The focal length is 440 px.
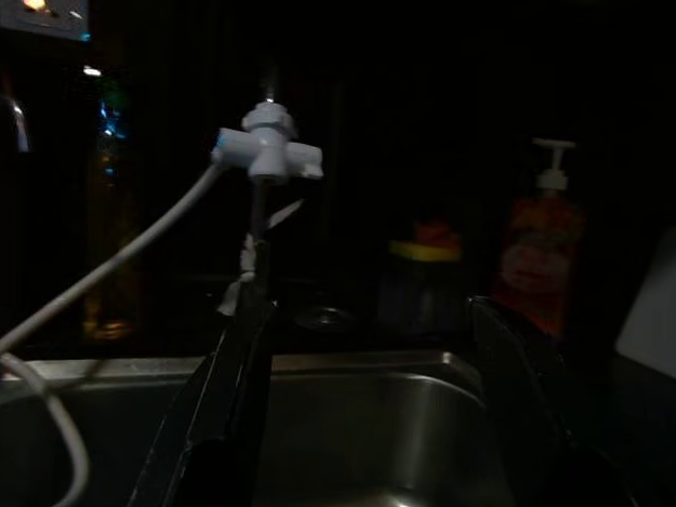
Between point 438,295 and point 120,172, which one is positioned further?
point 438,295

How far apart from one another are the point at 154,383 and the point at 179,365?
29mm

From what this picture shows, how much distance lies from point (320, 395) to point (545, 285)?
29.9cm

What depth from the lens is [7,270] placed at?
40.0cm

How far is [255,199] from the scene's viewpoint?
49.4 cm

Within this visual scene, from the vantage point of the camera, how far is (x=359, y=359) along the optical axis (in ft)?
1.71

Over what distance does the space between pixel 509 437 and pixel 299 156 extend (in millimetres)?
289

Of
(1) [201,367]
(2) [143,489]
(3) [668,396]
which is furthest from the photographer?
(3) [668,396]

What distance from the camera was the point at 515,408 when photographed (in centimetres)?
8.0

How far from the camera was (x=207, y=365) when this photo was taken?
7.9cm

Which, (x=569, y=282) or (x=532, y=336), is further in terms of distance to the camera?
(x=569, y=282)

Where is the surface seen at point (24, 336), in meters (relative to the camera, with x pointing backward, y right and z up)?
(-0.362, -0.259, -0.069)

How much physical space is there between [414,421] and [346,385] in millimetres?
92

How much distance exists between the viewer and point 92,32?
464mm

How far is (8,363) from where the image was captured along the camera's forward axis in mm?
401

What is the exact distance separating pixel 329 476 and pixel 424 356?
7.08 inches

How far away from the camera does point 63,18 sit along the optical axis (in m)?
0.45

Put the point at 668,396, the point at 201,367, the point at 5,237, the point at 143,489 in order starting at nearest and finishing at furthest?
1. the point at 143,489
2. the point at 201,367
3. the point at 5,237
4. the point at 668,396

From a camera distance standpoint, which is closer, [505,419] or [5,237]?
[505,419]

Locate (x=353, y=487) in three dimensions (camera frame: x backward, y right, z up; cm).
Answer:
(-51.1, 1.8, -27.2)

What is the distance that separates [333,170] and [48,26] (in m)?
0.34

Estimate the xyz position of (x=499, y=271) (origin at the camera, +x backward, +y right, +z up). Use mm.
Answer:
(-560, 208, -23)

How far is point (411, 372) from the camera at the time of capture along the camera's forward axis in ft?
1.71
